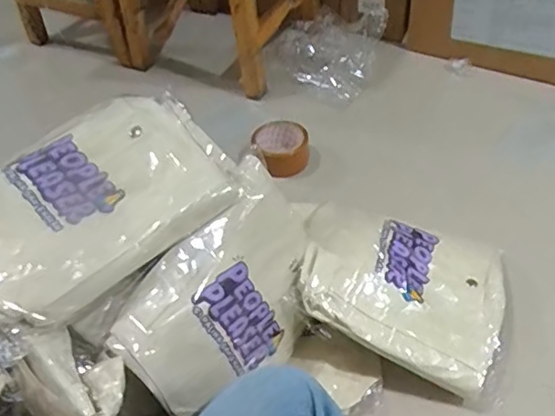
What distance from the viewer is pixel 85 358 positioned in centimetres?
51.4

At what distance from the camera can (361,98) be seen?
1115 mm

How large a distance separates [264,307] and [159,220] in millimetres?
156

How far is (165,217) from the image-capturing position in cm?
54.0

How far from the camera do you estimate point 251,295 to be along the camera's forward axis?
0.595 m

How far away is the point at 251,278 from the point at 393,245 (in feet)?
0.705

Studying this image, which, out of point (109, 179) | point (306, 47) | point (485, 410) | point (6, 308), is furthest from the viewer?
point (306, 47)

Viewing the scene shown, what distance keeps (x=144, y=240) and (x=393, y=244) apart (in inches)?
13.20

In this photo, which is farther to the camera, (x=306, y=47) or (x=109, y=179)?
(x=306, y=47)

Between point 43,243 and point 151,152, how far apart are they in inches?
5.50

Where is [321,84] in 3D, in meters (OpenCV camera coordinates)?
(0.088, -0.247, 1.127)

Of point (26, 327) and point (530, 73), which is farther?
point (530, 73)

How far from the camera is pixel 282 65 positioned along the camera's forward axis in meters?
1.255

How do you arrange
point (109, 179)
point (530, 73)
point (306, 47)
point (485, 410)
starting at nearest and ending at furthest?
point (109, 179) → point (485, 410) → point (530, 73) → point (306, 47)

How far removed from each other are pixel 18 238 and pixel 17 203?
0.041 meters

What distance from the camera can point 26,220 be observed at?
0.535 m

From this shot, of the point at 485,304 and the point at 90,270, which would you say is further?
the point at 485,304

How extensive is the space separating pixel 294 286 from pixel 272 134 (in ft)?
1.372

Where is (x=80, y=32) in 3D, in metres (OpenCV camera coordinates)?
(-0.475, -0.425, 1.385)

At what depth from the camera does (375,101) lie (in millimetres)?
1111

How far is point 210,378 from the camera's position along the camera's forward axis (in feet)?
1.846

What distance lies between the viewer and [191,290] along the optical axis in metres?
0.549

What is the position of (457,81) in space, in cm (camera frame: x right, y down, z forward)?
(35.2, -24.6, 109.2)
